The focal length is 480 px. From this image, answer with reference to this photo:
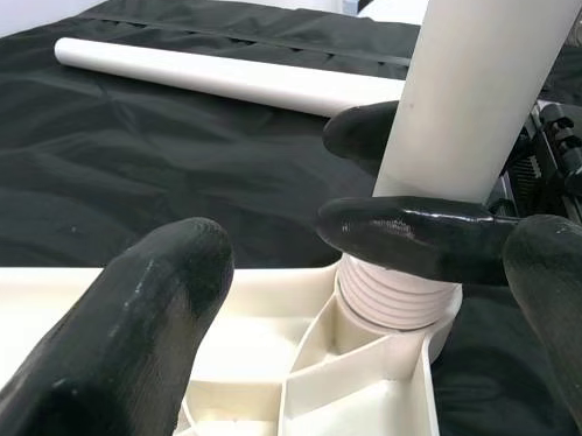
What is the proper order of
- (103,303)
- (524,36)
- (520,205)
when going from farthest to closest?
(520,205) → (524,36) → (103,303)

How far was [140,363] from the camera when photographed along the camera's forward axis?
0.06 metres

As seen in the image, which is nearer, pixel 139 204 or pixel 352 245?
pixel 352 245

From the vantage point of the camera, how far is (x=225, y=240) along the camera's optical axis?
0.318 feet

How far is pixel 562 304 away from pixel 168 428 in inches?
2.59

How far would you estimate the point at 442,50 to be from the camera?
12.1cm

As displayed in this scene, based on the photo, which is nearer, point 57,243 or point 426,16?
point 426,16

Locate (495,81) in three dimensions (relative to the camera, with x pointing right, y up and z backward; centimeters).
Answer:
(5.2, 3.5, -11.8)

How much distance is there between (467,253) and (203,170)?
0.743 feet

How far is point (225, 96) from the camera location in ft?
1.32

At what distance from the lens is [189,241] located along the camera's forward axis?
0.08 meters

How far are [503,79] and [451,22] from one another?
0.02 m

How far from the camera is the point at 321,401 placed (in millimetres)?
184

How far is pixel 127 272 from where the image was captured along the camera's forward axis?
72 millimetres

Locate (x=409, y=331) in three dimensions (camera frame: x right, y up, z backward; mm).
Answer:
(44, -42, -175)

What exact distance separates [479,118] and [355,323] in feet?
0.31

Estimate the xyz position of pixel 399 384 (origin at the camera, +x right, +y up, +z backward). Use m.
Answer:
(0.043, -0.066, -0.188)

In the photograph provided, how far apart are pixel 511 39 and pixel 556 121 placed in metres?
0.06

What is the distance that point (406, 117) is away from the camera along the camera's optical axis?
5.39 inches

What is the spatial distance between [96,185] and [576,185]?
10.77 inches

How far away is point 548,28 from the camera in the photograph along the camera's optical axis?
0.361 ft

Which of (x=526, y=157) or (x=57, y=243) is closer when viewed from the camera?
(x=526, y=157)

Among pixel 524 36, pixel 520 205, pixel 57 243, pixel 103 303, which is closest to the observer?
pixel 103 303
